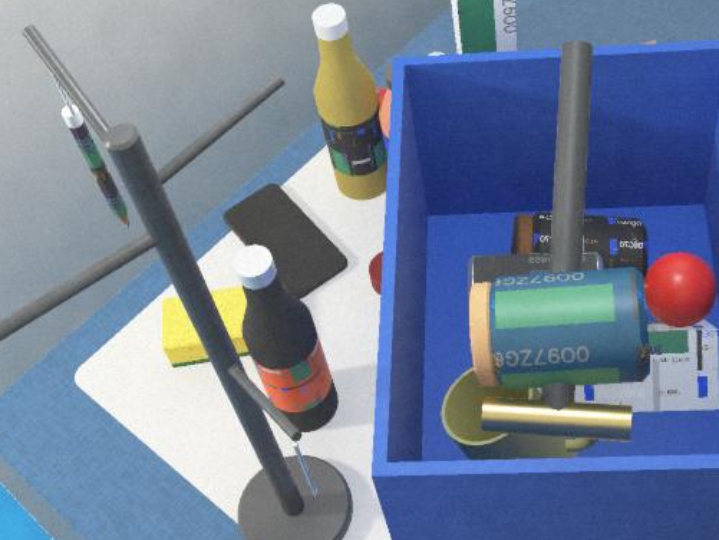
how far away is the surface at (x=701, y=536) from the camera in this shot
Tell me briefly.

34.0 inches from the camera.

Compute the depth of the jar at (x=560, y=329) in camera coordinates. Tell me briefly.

I'd estimate 32.9 inches.

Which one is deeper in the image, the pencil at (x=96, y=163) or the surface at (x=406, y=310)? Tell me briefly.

The farther one is the surface at (x=406, y=310).

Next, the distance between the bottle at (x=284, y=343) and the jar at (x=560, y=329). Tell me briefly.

9.5 inches or so.

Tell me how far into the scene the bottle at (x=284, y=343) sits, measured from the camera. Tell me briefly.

Estimated at 37.8 inches.

